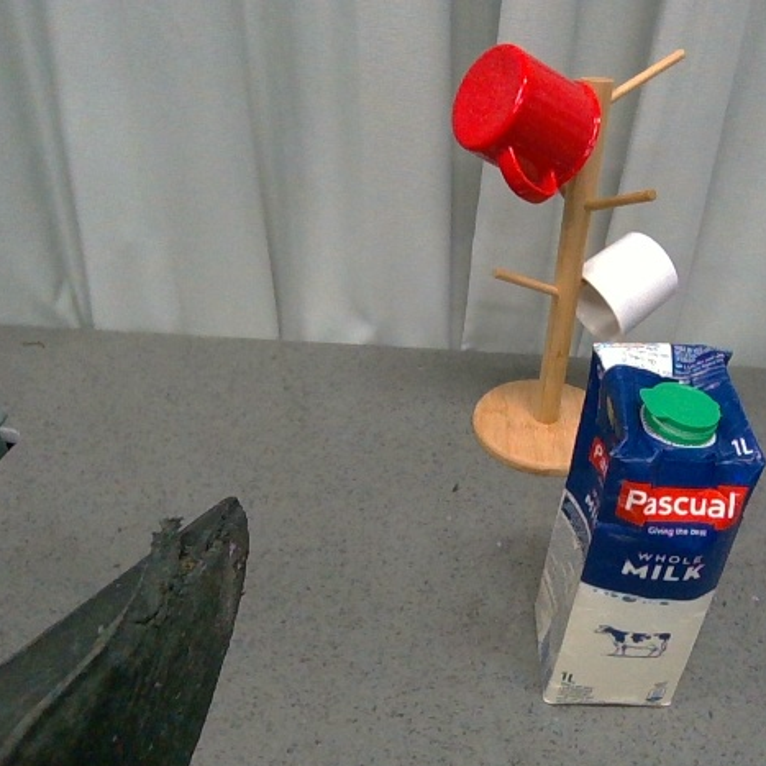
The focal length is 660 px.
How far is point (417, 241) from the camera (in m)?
0.642
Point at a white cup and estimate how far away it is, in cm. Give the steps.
Pixel: (629, 278)
Edges: (579, 320), (663, 249)
Span in the image = √((663 - 579)² + (320 - 249)²) = 110 px
True span ≈ 8.7 cm
Depth = focal length × true span / span in the image = 660 × 8.7 / 110 = 52.2 cm
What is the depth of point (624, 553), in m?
0.291
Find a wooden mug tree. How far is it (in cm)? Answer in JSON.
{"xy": [527, 419], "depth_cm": 58.7}
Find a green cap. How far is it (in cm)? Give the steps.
Pixel: (683, 417)
Edges: (643, 414), (719, 414)
Span in the image = 719 - 643 = 76 px
True span ≈ 3.2 cm
Depth = focal length × true span / span in the image = 660 × 3.2 / 76 = 27.8 cm
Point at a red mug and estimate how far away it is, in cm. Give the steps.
Pixel: (524, 115)
Edges: (471, 68), (581, 165)
Span in the image = √((581 - 471)² + (165 - 68)²) = 147 px
True span ≈ 9.2 cm
Depth = focal length × true span / span in the image = 660 × 9.2 / 147 = 41.3 cm
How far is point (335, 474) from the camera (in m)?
0.529
